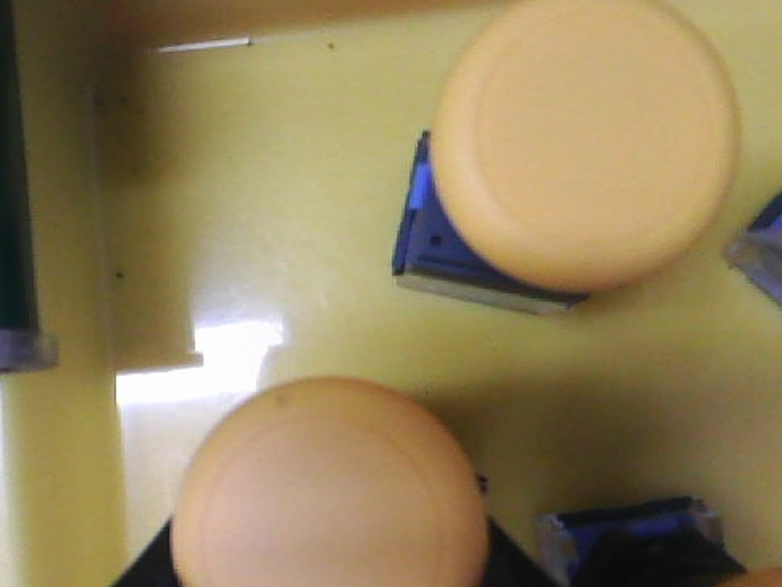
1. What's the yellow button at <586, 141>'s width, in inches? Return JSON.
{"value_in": 1.5}
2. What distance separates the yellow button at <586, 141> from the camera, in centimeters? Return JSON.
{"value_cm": 10.2}
